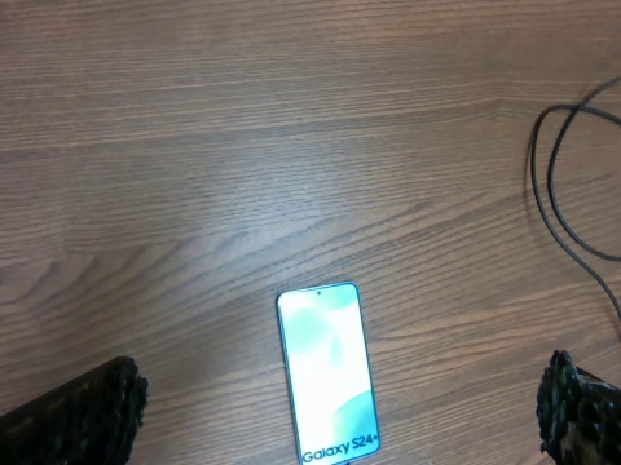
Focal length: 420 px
Measured from the camera, the farther of the surface at (608, 65) and the surface at (104, 34) is the surface at (608, 65).
From the viewpoint of this photo, the surface at (400, 301) is 41 cm away.
From the surface at (608, 65) to the surface at (283, 364) it is 54 cm.
Along the camera's viewing axis, the surface at (118, 342) is 35 cm out.
The surface at (436, 310) has a depth from the camera of 41 cm.
The surface at (593, 271) sits 46 cm from the camera.
